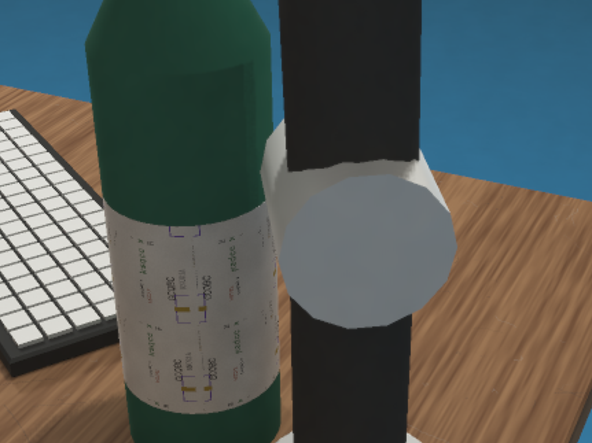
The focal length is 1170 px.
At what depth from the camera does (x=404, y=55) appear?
0.452 metres

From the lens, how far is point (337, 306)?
483 mm

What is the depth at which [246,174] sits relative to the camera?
0.562 metres

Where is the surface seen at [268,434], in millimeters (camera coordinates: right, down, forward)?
(-15, 120, 652)

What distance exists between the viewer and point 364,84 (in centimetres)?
44.9

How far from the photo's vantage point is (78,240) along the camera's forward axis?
824 mm

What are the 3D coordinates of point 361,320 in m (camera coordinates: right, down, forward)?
(0.028, 0.042, 0.488)

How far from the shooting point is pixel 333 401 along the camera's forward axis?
527 millimetres

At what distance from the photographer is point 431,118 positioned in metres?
2.671

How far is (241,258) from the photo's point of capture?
0.581 meters

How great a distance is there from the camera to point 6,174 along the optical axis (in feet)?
2.997

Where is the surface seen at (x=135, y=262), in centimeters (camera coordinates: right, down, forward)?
(-8.0, 2.1, 58.1)

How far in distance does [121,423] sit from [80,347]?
7.4 cm
